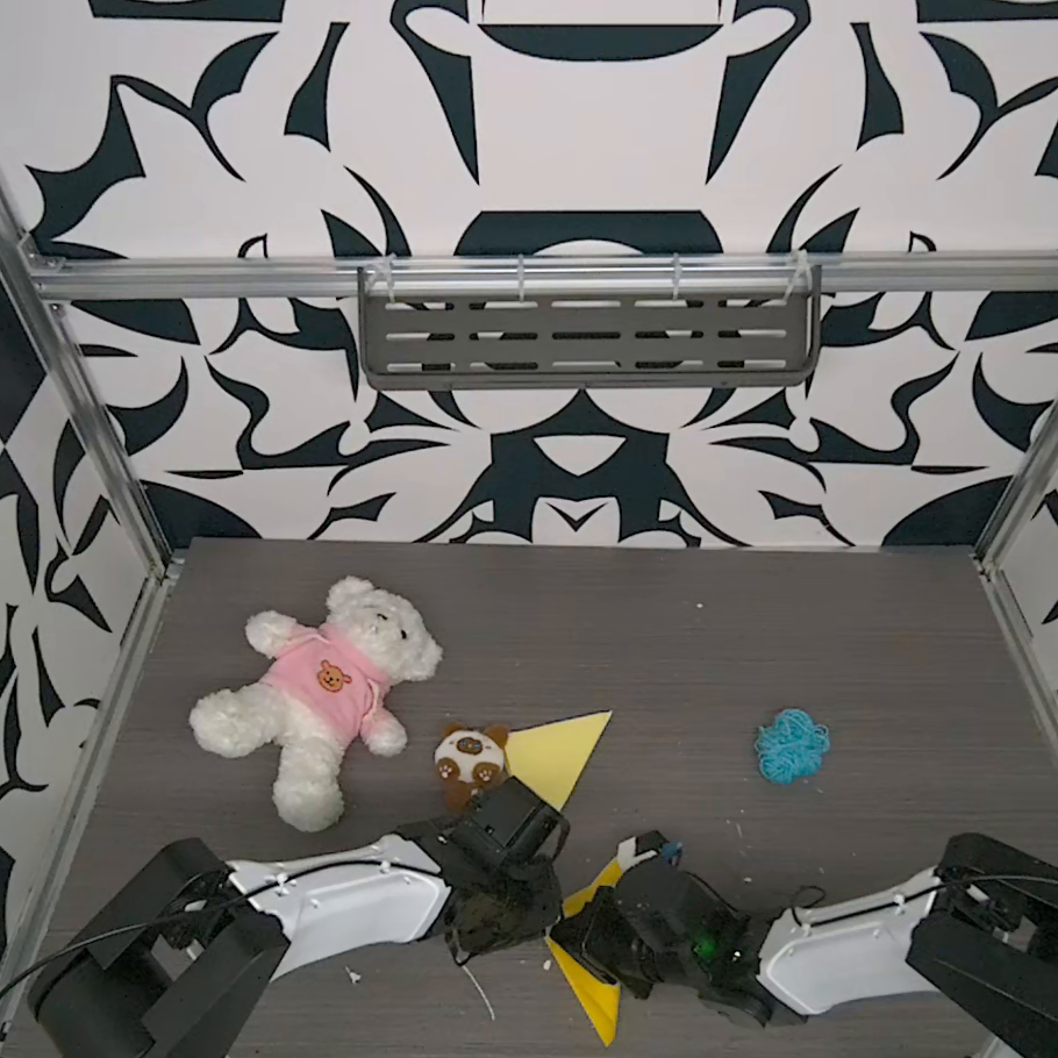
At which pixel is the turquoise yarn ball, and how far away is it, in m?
(791, 749), 0.999 m
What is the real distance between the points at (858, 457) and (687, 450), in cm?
22.6
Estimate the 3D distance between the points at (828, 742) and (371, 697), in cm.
53.0
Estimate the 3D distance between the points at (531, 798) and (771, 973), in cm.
22.3
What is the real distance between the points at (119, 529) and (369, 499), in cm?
33.5
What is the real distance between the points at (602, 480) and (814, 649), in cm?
35.4
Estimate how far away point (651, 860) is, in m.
0.733
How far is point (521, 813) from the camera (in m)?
0.715
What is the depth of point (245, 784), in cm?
91.6
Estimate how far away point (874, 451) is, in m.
1.149
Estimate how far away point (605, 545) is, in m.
1.241
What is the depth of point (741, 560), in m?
1.259
